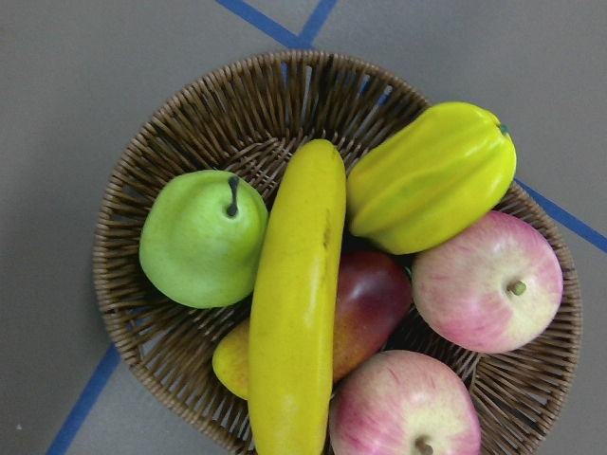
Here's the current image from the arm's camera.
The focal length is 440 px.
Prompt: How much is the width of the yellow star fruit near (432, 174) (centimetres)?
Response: 5.9 centimetres

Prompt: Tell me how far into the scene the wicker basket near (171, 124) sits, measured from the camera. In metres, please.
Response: 0.242 metres

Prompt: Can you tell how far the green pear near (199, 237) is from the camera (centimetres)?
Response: 20.1 centimetres

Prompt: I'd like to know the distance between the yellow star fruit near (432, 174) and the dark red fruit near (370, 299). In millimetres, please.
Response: 70 millimetres

